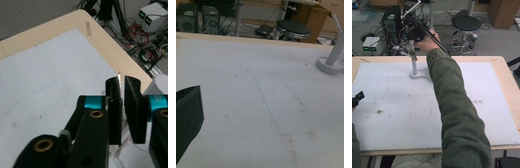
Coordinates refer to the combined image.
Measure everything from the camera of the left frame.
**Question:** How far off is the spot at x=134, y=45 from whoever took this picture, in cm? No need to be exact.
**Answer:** ~126 centimetres

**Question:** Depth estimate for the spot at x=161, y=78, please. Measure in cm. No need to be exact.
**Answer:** ~9 centimetres

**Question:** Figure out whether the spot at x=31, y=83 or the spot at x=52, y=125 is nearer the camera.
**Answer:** The spot at x=52, y=125

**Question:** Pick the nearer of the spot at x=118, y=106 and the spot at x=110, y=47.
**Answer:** The spot at x=118, y=106

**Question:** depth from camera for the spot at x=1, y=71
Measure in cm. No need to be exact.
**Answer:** ~42 centimetres

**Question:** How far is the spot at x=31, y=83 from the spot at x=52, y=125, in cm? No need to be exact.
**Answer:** ~12 centimetres

